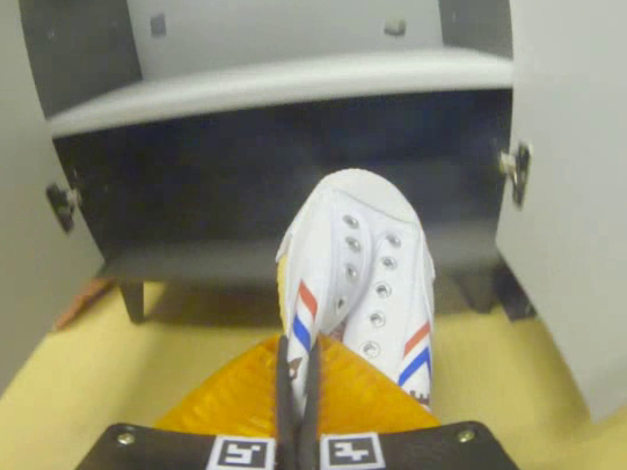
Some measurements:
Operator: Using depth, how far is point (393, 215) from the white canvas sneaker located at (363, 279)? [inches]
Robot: roughly 1.6 inches
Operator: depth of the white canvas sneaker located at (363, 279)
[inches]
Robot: roughly 6.5 inches
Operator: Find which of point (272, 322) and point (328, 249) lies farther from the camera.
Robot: point (272, 322)
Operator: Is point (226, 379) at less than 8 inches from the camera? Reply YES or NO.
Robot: YES
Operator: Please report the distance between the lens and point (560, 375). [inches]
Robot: roughly 12.5 inches
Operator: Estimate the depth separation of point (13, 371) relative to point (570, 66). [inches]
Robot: roughly 2.2 inches
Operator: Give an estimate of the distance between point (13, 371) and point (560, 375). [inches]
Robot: roughly 21.0 inches
